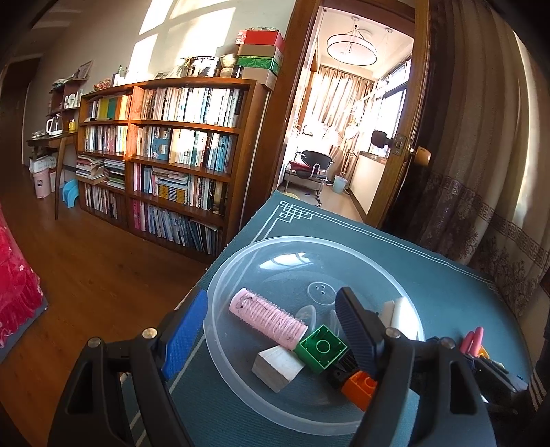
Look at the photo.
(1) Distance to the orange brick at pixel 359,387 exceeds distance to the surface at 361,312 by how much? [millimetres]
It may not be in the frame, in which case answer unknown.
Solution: 33 mm
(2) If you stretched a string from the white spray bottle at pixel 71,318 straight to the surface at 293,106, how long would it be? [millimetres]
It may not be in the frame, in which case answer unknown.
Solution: unknown
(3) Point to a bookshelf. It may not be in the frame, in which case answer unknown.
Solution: 172,155
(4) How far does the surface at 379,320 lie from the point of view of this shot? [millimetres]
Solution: 80 mm
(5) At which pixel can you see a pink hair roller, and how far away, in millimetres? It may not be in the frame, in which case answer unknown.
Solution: 266,318, 169 mm
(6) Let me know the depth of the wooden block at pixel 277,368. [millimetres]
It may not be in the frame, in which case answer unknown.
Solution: 119 mm
